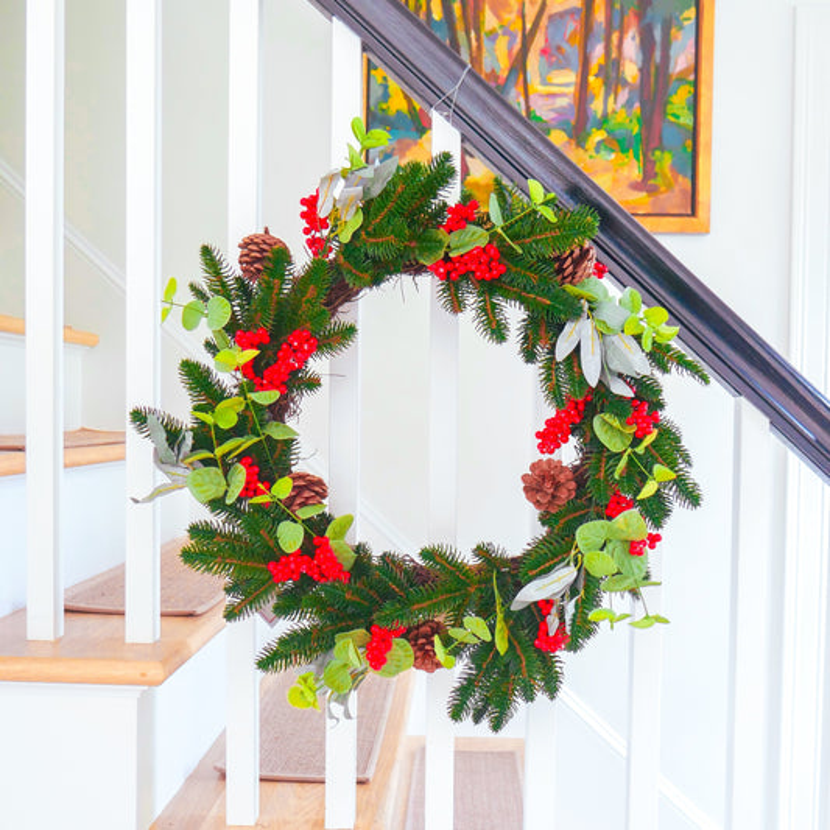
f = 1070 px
Has the hanging string got more than 2.5 m of space between it and the camera? (Y/N)
=> N
Has the brown pine cone seen at (257, 253) got more than 0.5 m of space between it and the camera? (Y/N)
=> Y
Has the pine cone seen at (548, 485) got more than 2 m of space between it and the camera? (Y/N)
=> N
Has the fir wreath seen at (435, 583) got more than 0.45 m of space between it and the camera? (Y/N)
=> Y
Has the white baluster seen at (344, 424) got more than 3 m of space between it and the camera? (Y/N)
=> N
Has point (8, 561) got more than 2.5 m of space between it and the camera? (Y/N)
=> N
Please tell me the depth of point (140, 369) as seen from the camera. A rough figure will do.
=> 1.09 m from the camera.
Camera distance of point (617, 566)? A rough figure will do.
=> Estimated at 0.97 m.
